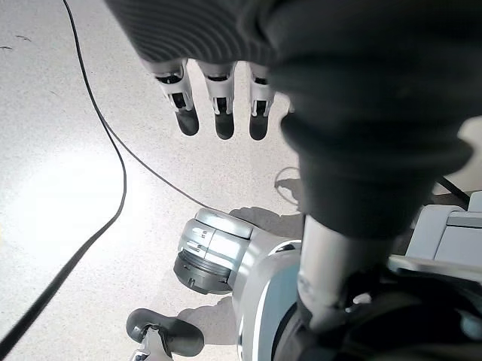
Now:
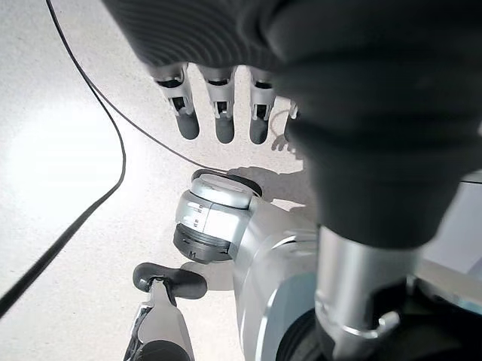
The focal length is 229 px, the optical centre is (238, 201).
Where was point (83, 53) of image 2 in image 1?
[105, 107]
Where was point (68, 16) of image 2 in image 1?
[96, 77]
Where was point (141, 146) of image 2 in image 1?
[148, 187]
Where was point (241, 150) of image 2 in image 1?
[244, 191]
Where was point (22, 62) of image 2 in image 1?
[49, 113]
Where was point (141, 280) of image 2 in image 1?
[136, 328]
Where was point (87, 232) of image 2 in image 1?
[85, 273]
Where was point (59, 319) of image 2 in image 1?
out of view
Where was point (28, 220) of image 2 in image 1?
[29, 259]
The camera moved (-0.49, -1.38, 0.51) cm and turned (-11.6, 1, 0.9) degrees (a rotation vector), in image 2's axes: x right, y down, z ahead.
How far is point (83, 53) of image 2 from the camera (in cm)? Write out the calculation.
In image 1: (105, 107)
Lens distortion: small
Corrected for the turn = (105, 107) rotated by (11.6, -1, -0.9) degrees = (82, 48)
Parallax in y = 48 - 53 = -5 px, too small to triangulate
Estimated depth: about 47.9 cm
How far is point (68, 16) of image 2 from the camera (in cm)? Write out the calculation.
In image 1: (96, 77)
Lens distortion: small
Corrected for the turn = (96, 77) rotated by (11.6, -1, -0.9) degrees = (66, 9)
Parallax in y = 9 - 16 = -7 px, too small to triangulate
Estimated depth: about 46.1 cm
